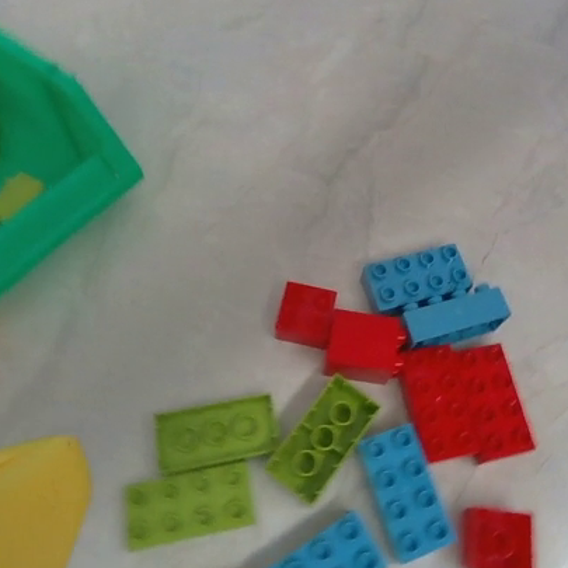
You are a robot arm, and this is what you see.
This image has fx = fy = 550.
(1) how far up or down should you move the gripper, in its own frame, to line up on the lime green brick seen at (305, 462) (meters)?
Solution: 0.152 m down
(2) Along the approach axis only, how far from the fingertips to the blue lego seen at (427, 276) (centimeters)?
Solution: 23.7 cm
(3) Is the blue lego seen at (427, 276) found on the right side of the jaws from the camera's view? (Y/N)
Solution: Y
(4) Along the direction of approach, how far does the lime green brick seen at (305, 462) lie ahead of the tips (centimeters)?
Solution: 14.5 cm
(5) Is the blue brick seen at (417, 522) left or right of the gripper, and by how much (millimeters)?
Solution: 30 mm to the right
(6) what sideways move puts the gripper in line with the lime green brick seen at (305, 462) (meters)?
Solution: 0.028 m to the left
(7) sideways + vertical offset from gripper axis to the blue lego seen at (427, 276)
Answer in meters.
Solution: 0.043 m to the right, 0.090 m down
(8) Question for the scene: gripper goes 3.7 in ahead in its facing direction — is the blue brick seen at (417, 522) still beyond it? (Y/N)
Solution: Y
